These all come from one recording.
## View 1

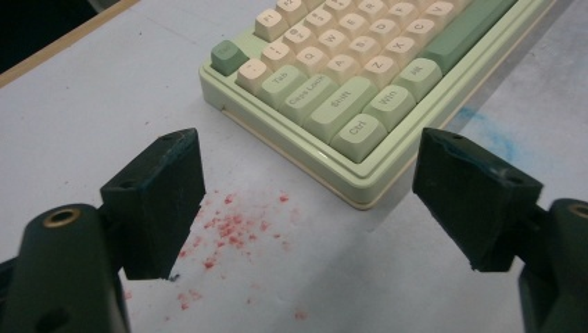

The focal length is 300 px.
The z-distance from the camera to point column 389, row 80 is 0.16m.
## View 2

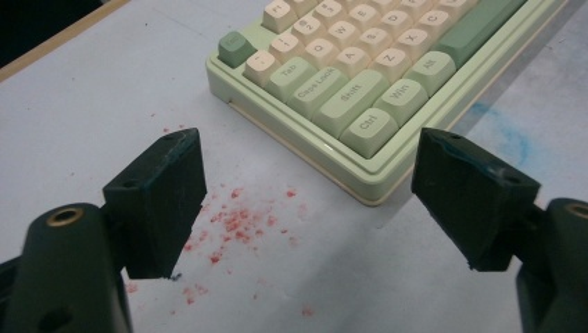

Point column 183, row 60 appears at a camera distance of 0.26m.
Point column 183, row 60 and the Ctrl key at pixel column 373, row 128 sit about 0.19m from each other.
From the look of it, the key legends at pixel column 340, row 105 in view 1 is 0.15m from the camera.
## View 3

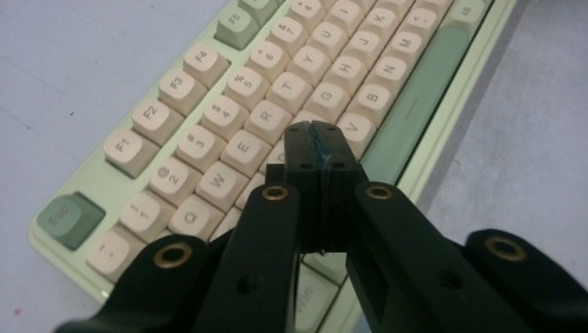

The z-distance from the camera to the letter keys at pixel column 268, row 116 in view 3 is 0.14m.
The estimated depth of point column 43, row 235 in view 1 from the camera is 0.06m.
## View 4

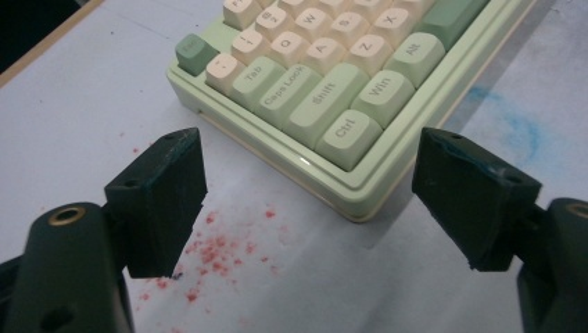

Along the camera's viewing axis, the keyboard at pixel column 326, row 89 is 0.13m out.
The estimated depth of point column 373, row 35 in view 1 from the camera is 0.18m.
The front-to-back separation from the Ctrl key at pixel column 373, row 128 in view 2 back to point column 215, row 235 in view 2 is 0.02m.
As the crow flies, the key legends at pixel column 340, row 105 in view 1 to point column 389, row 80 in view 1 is 0.03m.
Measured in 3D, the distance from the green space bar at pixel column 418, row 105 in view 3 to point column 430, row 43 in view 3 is 0.04m.
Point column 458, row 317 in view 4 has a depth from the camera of 0.10m.
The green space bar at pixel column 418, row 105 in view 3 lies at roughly 0.14m from the camera.
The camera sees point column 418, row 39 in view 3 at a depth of 0.15m.
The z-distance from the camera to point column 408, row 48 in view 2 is 0.16m.
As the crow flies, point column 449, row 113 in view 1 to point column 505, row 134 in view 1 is 0.03m.
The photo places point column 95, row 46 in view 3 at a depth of 0.22m.
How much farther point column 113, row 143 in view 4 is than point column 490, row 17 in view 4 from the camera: 0.07m.
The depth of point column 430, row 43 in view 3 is 0.16m.
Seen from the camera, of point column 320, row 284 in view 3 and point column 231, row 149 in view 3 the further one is point column 231, row 149 in view 3.
